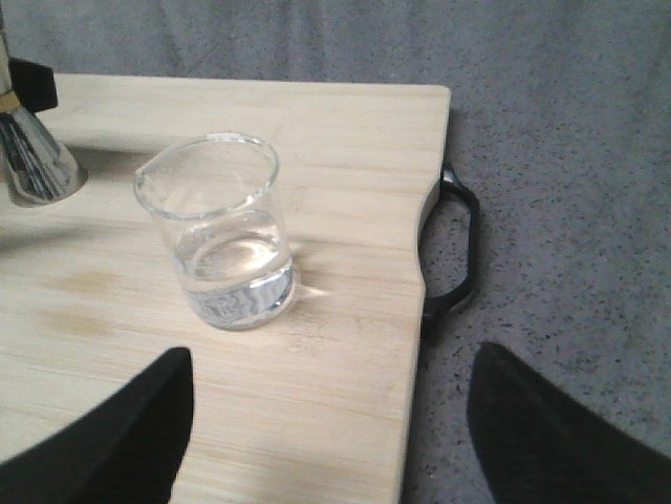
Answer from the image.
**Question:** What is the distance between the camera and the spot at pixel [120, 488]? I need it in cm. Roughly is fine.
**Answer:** 8 centimetres.

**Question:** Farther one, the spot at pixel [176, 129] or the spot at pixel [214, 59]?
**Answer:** The spot at pixel [214, 59].

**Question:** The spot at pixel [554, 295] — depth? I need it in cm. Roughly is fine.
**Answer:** 23 centimetres.

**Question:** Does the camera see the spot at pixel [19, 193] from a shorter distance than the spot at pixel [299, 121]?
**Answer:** Yep.

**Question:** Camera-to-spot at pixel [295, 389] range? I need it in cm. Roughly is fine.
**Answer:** 18 centimetres.

